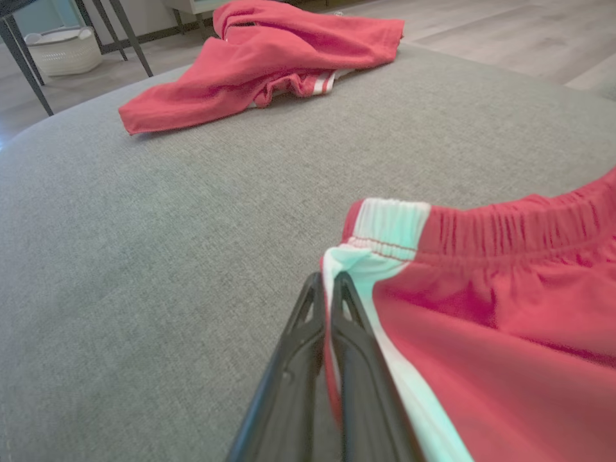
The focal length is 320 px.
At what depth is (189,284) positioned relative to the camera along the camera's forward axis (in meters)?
0.15

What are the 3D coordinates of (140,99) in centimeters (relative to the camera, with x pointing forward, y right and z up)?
(25.6, -12.9, 10.1)

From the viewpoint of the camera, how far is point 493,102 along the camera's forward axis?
0.762 ft

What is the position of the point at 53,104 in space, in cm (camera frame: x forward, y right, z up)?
(135.9, -104.6, 51.8)

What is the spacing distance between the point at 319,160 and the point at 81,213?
15.5cm

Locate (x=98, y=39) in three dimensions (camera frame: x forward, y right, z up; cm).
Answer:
(172.8, -108.7, 99.4)

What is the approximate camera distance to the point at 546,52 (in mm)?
1387

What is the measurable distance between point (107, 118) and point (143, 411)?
281 mm

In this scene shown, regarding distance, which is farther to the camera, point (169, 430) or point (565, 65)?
point (565, 65)

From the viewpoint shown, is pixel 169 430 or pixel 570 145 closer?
pixel 169 430

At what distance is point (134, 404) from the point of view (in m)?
0.12

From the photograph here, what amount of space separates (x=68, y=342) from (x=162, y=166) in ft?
0.41

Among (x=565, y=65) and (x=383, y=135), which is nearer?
(x=383, y=135)

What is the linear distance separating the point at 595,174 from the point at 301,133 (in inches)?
6.84

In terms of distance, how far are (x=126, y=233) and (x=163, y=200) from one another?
0.03 meters

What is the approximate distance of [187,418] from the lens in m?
0.11

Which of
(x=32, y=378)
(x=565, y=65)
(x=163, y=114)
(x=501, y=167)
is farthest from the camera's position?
(x=565, y=65)

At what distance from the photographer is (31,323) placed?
0.16 meters

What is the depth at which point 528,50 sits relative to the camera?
141.3 centimetres

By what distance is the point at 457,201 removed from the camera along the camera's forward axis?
0.514 feet

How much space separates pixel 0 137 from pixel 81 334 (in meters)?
1.49

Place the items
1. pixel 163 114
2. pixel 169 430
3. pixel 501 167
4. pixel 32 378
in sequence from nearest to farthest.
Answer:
pixel 169 430 → pixel 32 378 → pixel 501 167 → pixel 163 114

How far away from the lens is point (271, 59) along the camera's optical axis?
0.24m
